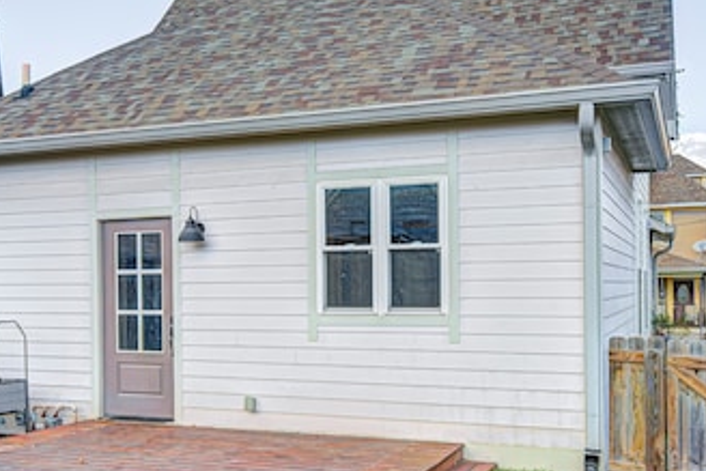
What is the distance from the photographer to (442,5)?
877 cm

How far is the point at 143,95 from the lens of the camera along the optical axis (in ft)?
26.7

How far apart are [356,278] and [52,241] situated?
3116 millimetres

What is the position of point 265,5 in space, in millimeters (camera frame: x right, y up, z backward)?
(-1026, 2668, -9723)

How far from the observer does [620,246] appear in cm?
825

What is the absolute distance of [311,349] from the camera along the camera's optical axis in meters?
7.04

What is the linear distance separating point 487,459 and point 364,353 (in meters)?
1.30

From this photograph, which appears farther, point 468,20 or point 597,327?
point 468,20

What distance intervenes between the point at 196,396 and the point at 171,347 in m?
0.54

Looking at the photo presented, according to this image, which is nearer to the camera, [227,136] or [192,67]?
[227,136]

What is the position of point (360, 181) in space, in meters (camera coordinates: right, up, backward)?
(0.06, 0.44, -6.94)

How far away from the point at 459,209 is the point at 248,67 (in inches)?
112

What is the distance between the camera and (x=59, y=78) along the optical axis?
9101 mm

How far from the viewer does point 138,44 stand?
953 cm

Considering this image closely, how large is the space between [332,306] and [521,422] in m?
1.81

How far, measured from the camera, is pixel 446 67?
7.10m

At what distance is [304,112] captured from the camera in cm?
684

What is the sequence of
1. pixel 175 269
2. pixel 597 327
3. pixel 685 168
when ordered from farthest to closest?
pixel 685 168 > pixel 175 269 > pixel 597 327

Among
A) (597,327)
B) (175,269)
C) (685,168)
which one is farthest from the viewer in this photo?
(685,168)

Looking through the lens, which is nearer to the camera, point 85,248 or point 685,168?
point 85,248

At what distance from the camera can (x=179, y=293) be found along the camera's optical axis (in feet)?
24.4

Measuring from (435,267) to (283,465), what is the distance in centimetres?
207

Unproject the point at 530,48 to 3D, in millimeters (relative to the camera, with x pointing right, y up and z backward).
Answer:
(1482, 1566, -7165)
